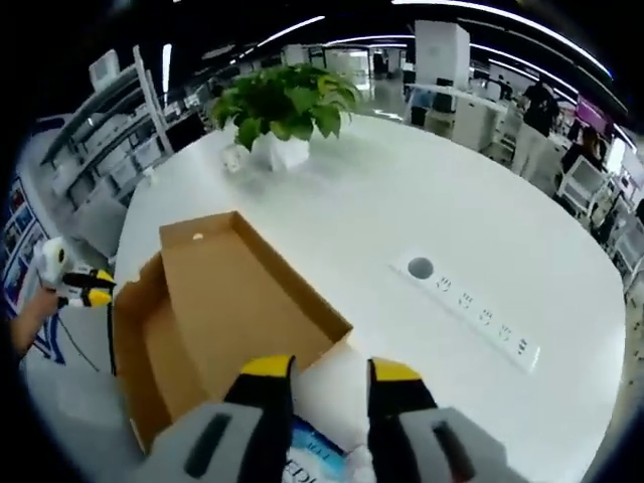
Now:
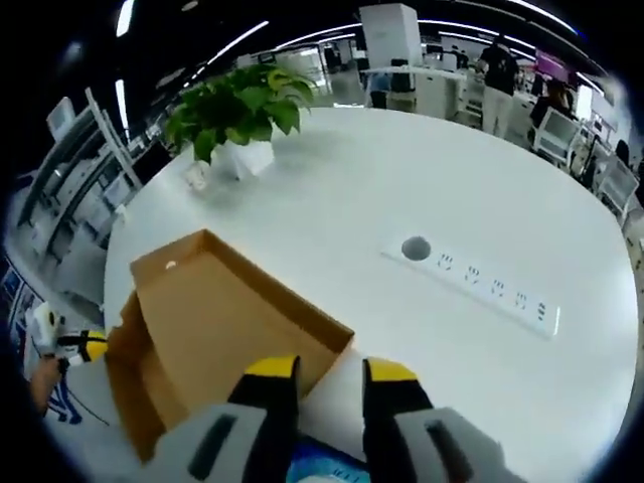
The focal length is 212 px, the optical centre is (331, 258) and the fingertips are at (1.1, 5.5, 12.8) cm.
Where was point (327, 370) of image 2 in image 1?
[322, 355]
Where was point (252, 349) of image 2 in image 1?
[262, 331]
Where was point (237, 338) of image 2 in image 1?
[250, 314]
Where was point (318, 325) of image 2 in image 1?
[324, 317]
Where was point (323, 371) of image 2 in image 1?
[321, 356]
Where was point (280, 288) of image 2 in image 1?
[297, 278]
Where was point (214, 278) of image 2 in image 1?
[236, 257]
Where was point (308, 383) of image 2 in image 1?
[302, 366]
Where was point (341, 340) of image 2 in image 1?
[341, 332]
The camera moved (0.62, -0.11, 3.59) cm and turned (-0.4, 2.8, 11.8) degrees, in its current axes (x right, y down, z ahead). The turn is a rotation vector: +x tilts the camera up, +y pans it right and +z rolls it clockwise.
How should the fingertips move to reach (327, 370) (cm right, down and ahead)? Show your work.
In image 1: (322, 355)
Lens distortion: too large to triangulate
Depth ≈ 14.6 cm
Right of the camera ≈ -0.3 cm
Down from the camera ≈ 8.5 cm
From the fingertips = (right, down, depth) - fingertips = (-0.3, 8.5, 14.6) - (1.1, 5.5, 12.8) = (-1.4, 3.0, 1.8) cm
Between the fingers? no
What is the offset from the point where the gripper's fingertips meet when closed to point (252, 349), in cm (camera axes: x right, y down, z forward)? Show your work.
In image 1: (262, 331)
Lens distortion: too large to triangulate
Depth ≈ 20.1 cm
Right of the camera ≈ -8.6 cm
Down from the camera ≈ 9.8 cm
From the fingertips = (right, down, depth) - fingertips = (-8.6, 9.8, 20.1) - (1.1, 5.5, 12.8) = (-9.7, 4.3, 7.3) cm
Between the fingers? no
